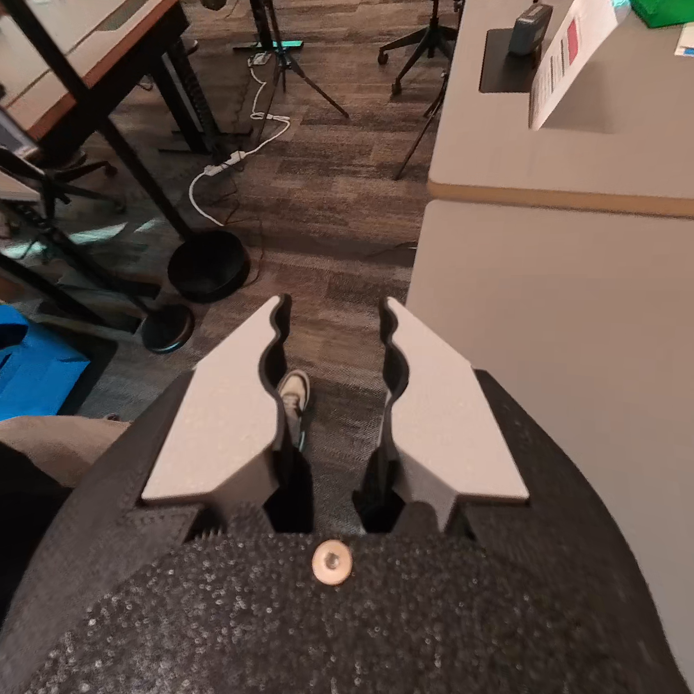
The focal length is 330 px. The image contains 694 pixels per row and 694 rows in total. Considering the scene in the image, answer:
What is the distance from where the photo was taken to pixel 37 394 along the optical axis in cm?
123.0

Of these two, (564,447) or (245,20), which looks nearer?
(564,447)

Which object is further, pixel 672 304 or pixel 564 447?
pixel 672 304

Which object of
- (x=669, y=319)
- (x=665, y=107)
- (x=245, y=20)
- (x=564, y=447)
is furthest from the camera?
(x=245, y=20)

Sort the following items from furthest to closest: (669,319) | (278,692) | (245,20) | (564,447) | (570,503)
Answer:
1. (245,20)
2. (669,319)
3. (564,447)
4. (570,503)
5. (278,692)

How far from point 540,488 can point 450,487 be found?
0.68 inches

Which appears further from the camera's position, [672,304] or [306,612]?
[672,304]

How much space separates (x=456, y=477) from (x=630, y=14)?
3.796 ft

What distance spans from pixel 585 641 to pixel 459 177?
0.637m

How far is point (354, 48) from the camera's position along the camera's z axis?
91.02 inches

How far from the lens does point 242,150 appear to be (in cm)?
195.4

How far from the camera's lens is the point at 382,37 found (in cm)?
233.2

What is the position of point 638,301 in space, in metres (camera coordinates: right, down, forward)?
(0.407, -0.066, 0.470)

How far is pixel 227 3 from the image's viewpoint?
9.622 ft

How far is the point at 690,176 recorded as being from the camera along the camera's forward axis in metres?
0.509

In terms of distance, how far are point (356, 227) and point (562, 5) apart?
0.978 meters

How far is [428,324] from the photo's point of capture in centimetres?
49.1

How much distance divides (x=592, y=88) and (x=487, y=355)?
59.5 cm

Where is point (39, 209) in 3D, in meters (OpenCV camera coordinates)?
(-1.741, -0.784, 1.797)

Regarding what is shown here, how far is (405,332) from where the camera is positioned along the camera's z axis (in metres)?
0.110

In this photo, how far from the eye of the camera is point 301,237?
160.5cm

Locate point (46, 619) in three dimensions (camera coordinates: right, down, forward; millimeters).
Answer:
(-43, 39, 48)

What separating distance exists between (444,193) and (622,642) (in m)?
0.633
